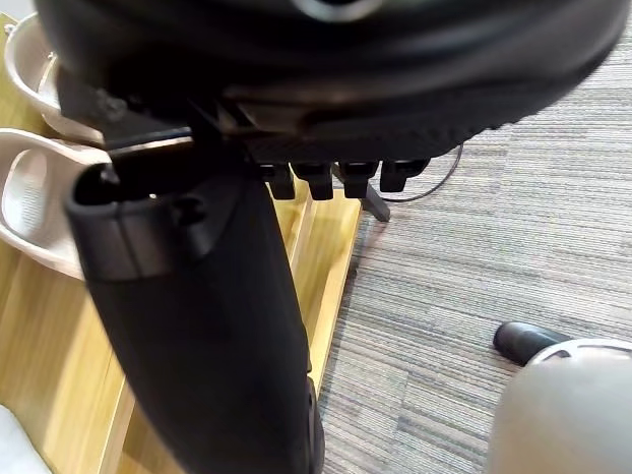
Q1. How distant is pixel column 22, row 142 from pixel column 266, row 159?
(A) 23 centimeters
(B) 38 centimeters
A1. (A)

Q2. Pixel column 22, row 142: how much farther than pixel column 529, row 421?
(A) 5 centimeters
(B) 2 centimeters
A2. (A)

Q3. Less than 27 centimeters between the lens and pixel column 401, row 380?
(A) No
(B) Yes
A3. (A)

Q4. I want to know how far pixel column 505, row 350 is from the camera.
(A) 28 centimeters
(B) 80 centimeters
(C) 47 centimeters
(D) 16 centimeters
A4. (C)

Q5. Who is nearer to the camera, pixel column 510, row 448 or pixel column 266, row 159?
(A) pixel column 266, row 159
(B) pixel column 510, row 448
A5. (A)

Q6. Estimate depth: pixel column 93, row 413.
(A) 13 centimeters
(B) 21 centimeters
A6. (B)

